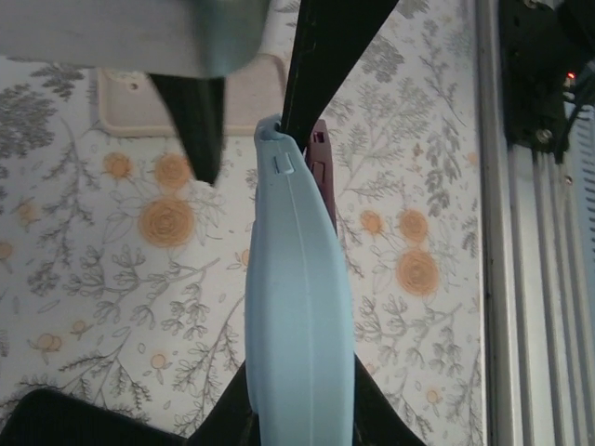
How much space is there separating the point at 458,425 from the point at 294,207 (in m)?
0.303

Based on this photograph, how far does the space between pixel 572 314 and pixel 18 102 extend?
0.484 meters

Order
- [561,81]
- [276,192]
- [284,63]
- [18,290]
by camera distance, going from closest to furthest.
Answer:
1. [276,192]
2. [18,290]
3. [284,63]
4. [561,81]

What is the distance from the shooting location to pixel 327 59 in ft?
0.327

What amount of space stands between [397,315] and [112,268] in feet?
0.703

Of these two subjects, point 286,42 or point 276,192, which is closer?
point 276,192

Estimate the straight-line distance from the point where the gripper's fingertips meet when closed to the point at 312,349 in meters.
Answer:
0.037

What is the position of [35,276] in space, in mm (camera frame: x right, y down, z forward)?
(-170, 35, 258)

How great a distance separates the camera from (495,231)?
369 millimetres

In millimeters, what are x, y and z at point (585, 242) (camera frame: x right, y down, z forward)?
(278, 19, 388)

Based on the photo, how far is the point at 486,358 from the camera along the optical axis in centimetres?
32.9

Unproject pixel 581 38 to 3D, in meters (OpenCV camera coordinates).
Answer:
(0.256, -0.166, 0.361)

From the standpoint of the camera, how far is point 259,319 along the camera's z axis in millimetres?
63

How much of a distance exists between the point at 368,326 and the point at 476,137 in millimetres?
223

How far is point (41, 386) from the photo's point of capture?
241 millimetres

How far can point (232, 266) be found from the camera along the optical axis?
0.295m

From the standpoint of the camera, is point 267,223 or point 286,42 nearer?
point 267,223

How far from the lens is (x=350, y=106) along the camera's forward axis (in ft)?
1.207

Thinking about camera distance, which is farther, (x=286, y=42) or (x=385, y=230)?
(x=286, y=42)

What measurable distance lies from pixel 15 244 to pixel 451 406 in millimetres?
333

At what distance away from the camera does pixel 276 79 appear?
0.353 metres

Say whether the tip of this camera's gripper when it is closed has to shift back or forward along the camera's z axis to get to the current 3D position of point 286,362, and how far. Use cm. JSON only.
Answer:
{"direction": "back", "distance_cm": 3.5}

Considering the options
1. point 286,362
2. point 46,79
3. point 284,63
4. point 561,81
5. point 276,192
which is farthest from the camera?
point 561,81

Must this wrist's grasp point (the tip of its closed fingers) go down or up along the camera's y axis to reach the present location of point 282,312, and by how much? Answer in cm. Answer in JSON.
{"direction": "up", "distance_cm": 2.0}

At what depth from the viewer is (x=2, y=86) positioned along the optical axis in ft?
0.943

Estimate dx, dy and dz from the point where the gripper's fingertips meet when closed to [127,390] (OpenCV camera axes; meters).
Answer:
(-0.108, 0.072, 0.157)

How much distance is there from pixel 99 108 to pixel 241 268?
0.162 m
